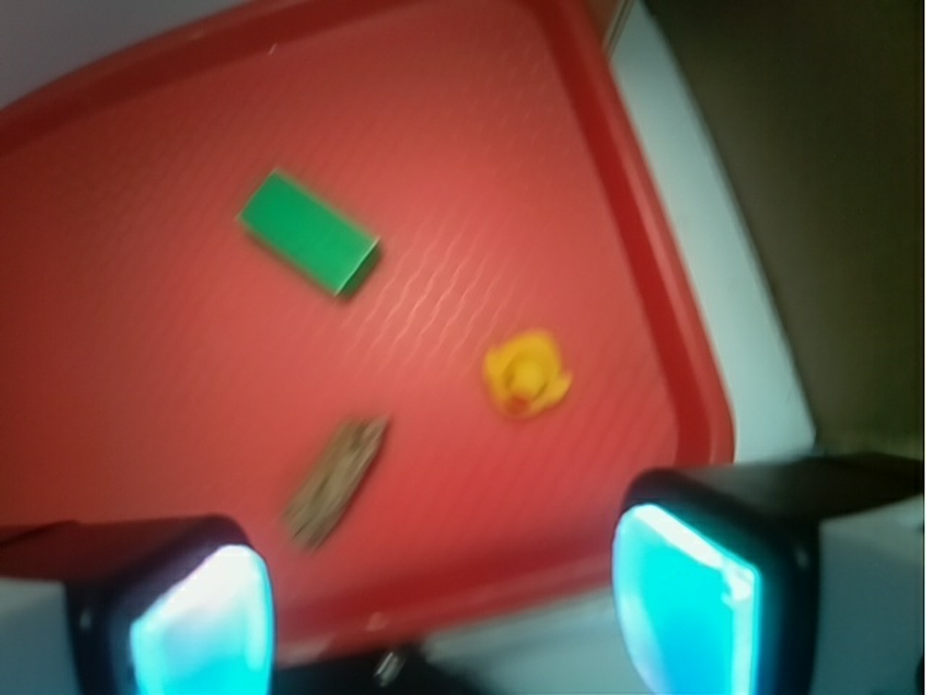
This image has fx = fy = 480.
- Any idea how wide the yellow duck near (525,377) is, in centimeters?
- approximately 3.3 centimeters
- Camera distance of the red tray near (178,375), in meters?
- approximately 0.208 meters
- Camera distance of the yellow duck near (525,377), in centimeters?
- approximately 19.4 centimeters
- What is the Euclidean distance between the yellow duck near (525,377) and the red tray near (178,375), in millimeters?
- approximately 152 millimeters
